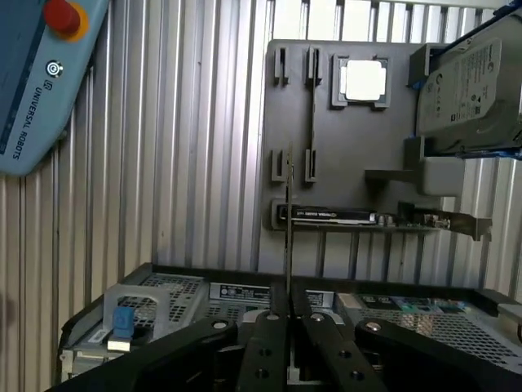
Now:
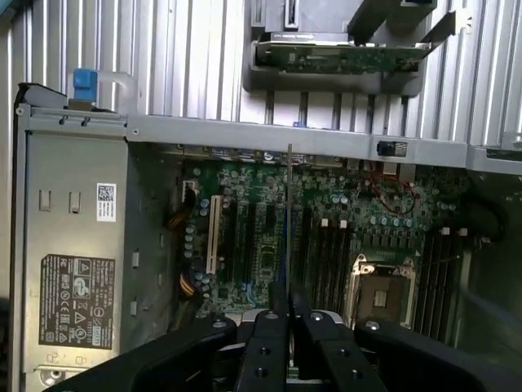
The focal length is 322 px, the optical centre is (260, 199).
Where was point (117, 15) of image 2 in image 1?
[140, 159]
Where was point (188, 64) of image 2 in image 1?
[209, 205]
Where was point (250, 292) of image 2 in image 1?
out of view
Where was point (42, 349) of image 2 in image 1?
out of view
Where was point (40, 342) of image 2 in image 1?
out of view
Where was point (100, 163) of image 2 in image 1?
out of view
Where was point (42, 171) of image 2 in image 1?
out of view
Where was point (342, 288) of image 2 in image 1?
out of view
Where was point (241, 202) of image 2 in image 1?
hidden
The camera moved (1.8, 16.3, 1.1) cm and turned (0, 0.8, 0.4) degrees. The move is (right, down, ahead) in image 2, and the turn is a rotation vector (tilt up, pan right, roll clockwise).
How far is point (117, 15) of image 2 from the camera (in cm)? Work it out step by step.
In image 1: (140, 159)
Lens distortion: small
Corrected for the turn = (140, 159) rotated by (0, -0.8, -0.4) degrees = (135, 160)
Shift in y = 160 - 15 = 145 px
Pixels from centre = 160 - 199 = -39 px
Depth = (focal length · move down - pixels from centre · move ahead) / shift = (322 · 16.3 - (-39) · 1.1) / 145 = (5248.6 - (-42.9)) / 145 = 5291.5 / 145 = 36.5 cm
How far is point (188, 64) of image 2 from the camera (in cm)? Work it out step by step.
In image 1: (209, 205)
Lens distortion: small
Corrected for the turn = (209, 205) rotated by (0, -0.8, -0.4) degrees = (204, 205)
Shift in y = 205 - 64 = 141 px
Pixels from centre = 205 - 199 = 6 px
Depth = (focal length · move down - pixels from centre · move ahead) / shift = (322 · 16.3 - 6 · 1.1) / 141 = (5248.6 - 6.6) / 141 = 5242 / 141 = 37.2 cm
